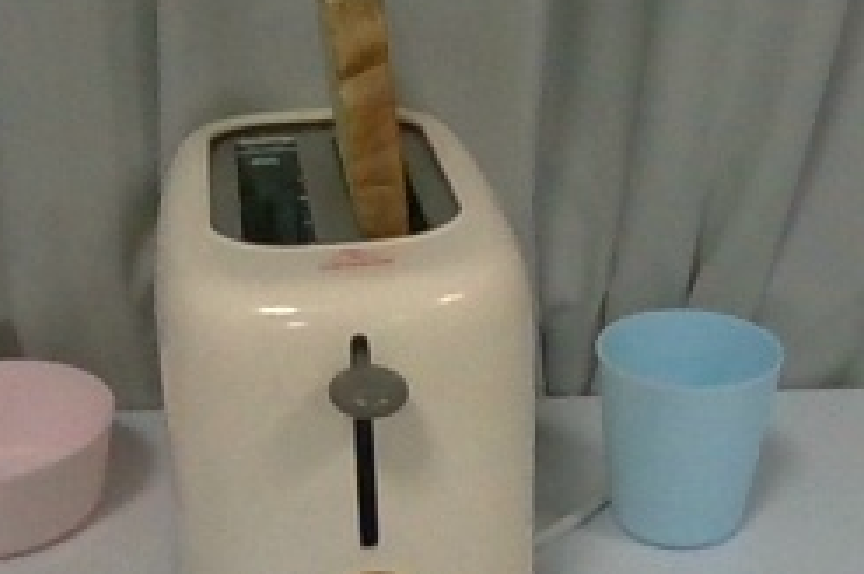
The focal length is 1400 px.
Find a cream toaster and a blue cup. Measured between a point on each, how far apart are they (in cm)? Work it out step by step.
Cream toaster: pixel (348, 369), depth ≈ 44.4 cm
Blue cup: pixel (673, 491), depth ≈ 58.3 cm
Offset in the image plane ≈ 14.0 cm
Depth offset = 58.3 - 44.4 = 13.9 cm
Total distance = √(offset in the image plane² + depth offset²) = √(14.0² + 13.9²) = 19.7 cm
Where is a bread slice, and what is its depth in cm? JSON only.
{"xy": [355, 40], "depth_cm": 47.8}
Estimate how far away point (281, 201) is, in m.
0.527
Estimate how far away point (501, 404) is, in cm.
46.9
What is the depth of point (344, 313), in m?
0.441
